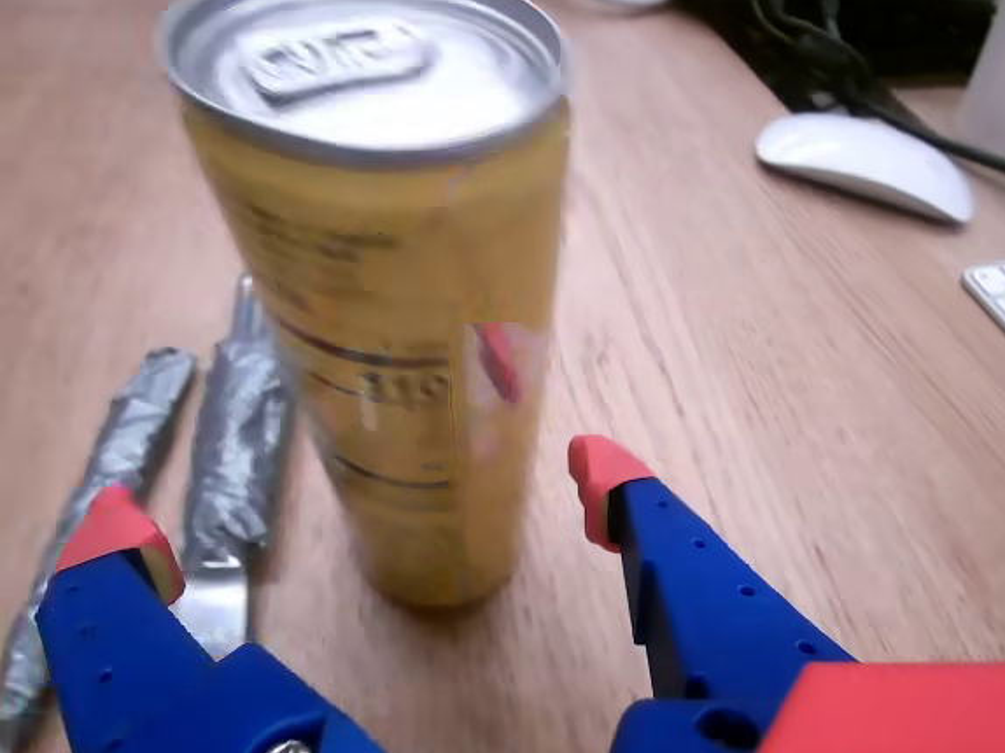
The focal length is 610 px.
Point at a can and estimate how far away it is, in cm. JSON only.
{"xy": [394, 288], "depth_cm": 9.9}
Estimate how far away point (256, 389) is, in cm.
23.0
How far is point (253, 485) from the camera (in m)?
0.21
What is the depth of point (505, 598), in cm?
20.3
